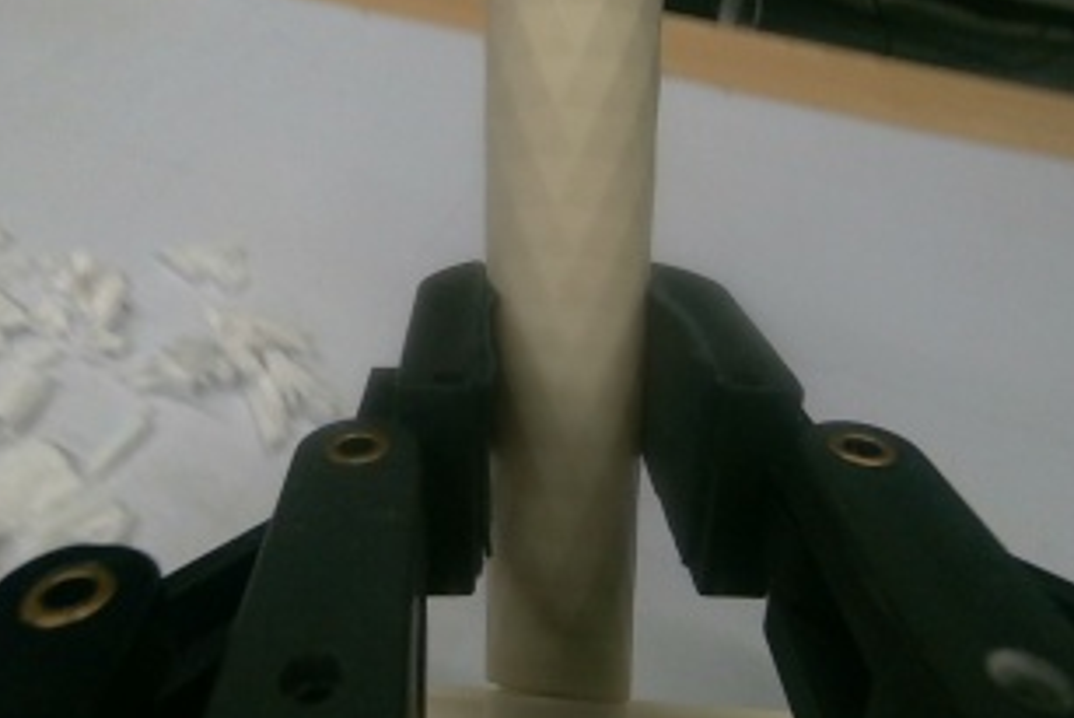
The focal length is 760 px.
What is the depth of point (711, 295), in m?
0.096
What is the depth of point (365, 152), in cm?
32.8
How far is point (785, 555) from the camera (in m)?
0.077
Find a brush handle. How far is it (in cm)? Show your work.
Pixel: (568, 239)
Edge pixels: (498, 295), (641, 295)
Apparent size = 641 - 498 = 143 px
Real size ≈ 1.8 cm
Depth = focal length × real size / apparent size = 760 × 1.8 / 143 = 9.6 cm
